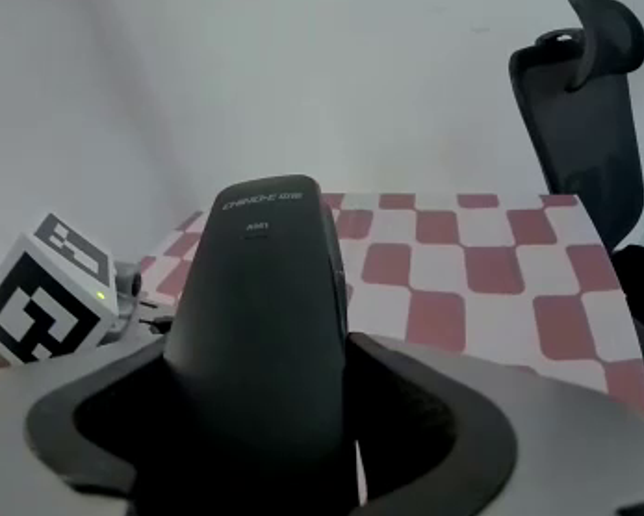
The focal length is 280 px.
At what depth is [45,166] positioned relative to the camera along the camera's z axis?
80.0 cm

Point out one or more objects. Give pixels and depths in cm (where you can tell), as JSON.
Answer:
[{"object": "handset", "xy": [260, 314], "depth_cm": 9.8}, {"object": "chair", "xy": [615, 149]}]

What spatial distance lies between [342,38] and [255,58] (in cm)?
34.3

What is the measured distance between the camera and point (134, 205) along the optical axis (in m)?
1.276

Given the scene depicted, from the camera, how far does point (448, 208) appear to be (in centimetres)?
46.5

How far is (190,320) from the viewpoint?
3.84 inches

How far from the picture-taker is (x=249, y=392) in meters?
0.085

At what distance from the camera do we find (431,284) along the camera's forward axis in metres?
0.364

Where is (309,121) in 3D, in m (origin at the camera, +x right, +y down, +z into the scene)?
(-0.037, -0.523, 0.999)

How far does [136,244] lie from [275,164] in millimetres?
898

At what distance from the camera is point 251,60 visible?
0.863 metres

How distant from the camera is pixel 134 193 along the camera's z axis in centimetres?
126.4

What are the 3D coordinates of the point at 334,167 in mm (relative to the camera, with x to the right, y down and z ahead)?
(61, -365, 1116)

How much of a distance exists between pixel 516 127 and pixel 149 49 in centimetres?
154.2

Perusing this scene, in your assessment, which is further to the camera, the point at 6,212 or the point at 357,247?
the point at 6,212

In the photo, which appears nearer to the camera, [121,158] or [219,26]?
[219,26]

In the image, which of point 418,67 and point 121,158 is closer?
point 418,67

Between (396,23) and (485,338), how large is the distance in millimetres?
901
